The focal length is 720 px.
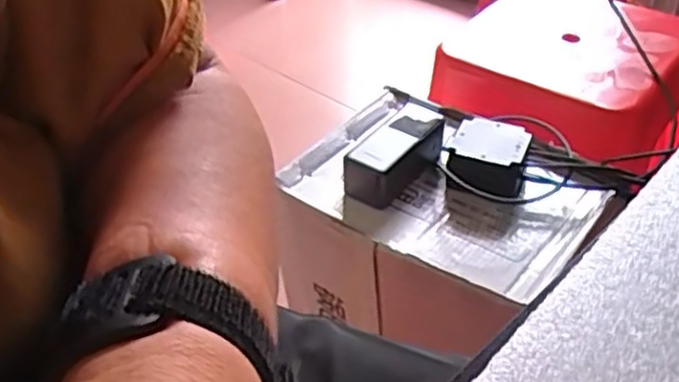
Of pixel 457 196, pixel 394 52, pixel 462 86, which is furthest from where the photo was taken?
pixel 394 52

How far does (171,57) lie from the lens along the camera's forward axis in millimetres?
265

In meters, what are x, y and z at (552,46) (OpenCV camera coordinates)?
(0.520, -0.354, 1.717)

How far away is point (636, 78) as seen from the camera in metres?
0.85

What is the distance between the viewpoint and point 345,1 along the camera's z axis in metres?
2.13

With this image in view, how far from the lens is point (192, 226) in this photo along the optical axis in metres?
0.22

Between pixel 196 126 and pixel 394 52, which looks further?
pixel 394 52

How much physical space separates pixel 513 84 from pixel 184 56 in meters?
0.68

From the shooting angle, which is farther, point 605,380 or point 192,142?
point 192,142

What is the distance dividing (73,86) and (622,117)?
2.344 feet

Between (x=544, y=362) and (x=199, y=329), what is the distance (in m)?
0.12

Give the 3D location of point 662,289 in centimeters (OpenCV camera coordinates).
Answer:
(11.4, 3.5, 24.8)

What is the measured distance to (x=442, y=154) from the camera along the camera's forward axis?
0.80 m

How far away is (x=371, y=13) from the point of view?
211.9cm

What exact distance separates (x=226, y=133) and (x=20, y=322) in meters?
0.09

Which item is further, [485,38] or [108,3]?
[485,38]

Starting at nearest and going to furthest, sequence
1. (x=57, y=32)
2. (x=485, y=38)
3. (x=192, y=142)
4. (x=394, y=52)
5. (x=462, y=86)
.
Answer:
1. (x=57, y=32)
2. (x=192, y=142)
3. (x=462, y=86)
4. (x=485, y=38)
5. (x=394, y=52)

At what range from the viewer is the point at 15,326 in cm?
21.0

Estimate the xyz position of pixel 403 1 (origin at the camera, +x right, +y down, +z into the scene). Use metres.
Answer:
(0.184, -0.546, 2.044)

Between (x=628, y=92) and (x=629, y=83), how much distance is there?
0.04 metres

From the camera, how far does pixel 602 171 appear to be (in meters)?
0.72

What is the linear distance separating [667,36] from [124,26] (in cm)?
82.5

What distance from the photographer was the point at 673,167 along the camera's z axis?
299mm
